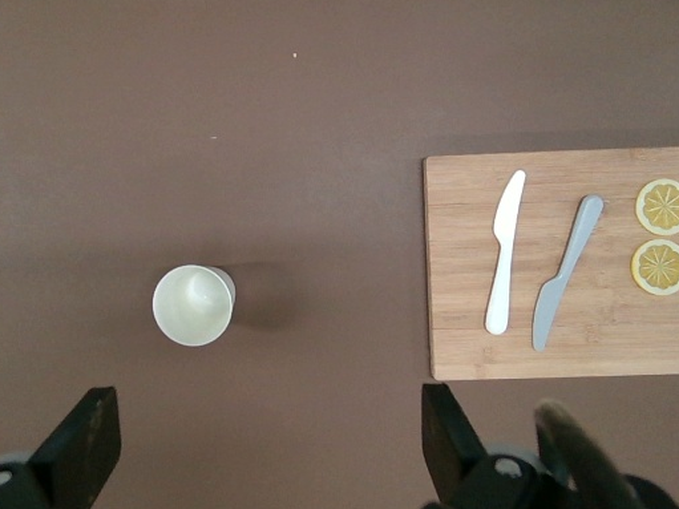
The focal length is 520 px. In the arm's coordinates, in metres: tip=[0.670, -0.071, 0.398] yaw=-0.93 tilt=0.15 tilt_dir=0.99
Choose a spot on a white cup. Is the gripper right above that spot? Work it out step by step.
White cup: at (195, 295)
Going straight down, the gripper lands at: (309, 269)
Offset right in the picture ≈ -0.125 m
Offset up in the picture ≈ -0.027 m
Picture right, in the arm's axes = (cos(yaw), sin(yaw)) = (cos(-0.93), sin(-0.93)) = (0.598, -0.802)
Picture up, in the arm's axes = (-sin(yaw), cos(yaw)) = (0.802, 0.598)
Move = offset right × picture right + offset up × picture up = -0.125 × (0.598, -0.802) + (-0.027) × (0.802, 0.598) = (-0.096, 0.084) m
Target = tip + move = (0.670, -0.071) + (-0.096, 0.084) = (0.574, 0.013) m
Distance to move = √((-0.096)² + 0.084²) = 0.128 m
Lined up (within 0.02 m)? 0.128 ≥ 0.02, so no
